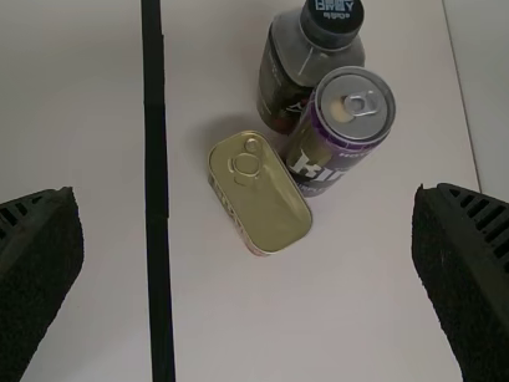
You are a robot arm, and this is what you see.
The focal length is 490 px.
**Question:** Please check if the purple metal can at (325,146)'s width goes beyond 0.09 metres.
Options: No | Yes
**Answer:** No

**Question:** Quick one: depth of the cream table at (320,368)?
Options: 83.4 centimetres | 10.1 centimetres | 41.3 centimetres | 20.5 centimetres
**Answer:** 41.3 centimetres

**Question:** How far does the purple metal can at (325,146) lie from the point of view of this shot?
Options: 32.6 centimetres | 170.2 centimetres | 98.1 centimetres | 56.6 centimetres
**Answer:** 32.6 centimetres

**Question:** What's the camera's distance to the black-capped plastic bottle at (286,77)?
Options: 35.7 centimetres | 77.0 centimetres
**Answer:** 35.7 centimetres

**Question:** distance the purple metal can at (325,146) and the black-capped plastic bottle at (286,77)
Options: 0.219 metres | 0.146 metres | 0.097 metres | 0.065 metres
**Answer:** 0.065 metres

